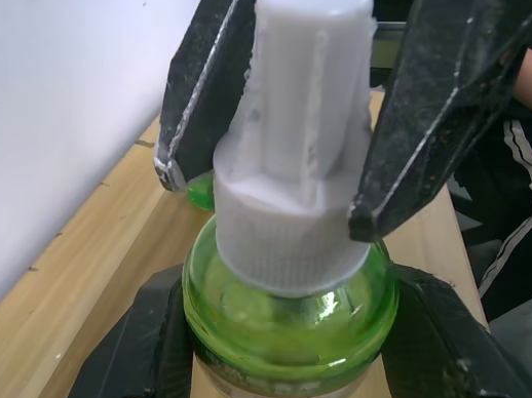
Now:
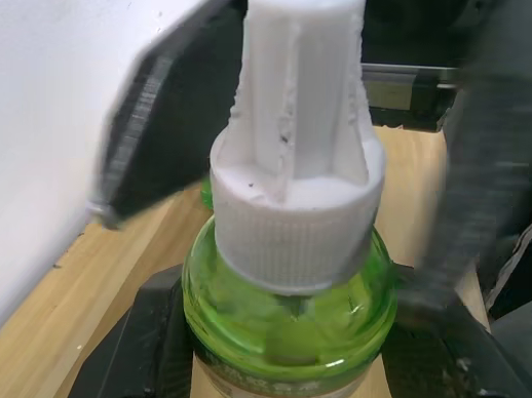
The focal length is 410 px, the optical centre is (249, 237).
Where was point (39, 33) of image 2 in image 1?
[16, 16]
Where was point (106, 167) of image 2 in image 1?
moved
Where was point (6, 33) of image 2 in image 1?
out of view
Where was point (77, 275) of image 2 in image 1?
[55, 278]
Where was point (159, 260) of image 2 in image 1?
[144, 261]
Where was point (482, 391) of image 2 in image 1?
on the gripper
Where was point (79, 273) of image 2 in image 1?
[57, 276]
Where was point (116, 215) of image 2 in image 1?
moved
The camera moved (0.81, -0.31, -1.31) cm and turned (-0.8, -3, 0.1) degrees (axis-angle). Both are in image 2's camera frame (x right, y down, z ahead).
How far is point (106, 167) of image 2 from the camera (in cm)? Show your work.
Match in image 1: it moved, so can't triangulate
Depth by eye ≈ 6.7 cm
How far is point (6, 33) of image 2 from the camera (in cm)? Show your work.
Match in image 1: out of view, so can't triangulate
Depth by eye ≈ 22.1 cm
